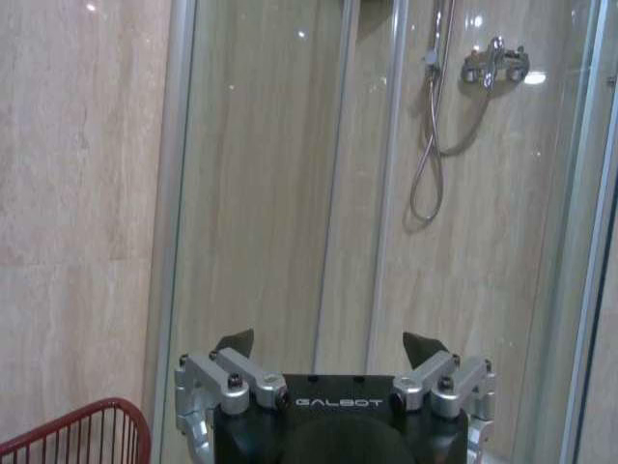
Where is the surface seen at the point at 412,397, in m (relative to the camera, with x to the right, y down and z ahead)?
(0.041, 0.052, 0.132)

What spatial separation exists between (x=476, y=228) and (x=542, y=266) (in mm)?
214

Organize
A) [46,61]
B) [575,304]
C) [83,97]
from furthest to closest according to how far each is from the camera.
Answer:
1. [575,304]
2. [83,97]
3. [46,61]

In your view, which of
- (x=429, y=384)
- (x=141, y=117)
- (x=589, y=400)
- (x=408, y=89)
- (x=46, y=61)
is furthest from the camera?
(x=408, y=89)

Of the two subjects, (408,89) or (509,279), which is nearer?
(509,279)

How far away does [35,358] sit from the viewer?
502 millimetres

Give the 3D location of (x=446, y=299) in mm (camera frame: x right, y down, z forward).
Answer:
(482, 184, 1143)

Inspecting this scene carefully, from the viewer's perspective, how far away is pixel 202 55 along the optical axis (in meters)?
0.688

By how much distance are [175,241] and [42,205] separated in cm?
22.5

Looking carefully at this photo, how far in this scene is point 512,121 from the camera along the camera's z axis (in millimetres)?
1077

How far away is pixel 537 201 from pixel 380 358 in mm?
683

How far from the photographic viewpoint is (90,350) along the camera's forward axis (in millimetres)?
572

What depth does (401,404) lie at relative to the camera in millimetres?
132

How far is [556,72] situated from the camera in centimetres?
102.9

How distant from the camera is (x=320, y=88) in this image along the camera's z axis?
114.5 centimetres

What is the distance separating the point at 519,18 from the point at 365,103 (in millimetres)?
564

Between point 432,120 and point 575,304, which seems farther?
point 432,120

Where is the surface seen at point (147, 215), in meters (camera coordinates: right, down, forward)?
(-0.347, -0.026, 0.648)

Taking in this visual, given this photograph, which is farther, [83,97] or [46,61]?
[83,97]

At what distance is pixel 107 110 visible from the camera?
0.568 m

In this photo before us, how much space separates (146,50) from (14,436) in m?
0.543

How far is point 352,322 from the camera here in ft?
4.251

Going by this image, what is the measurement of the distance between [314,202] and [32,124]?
842 mm
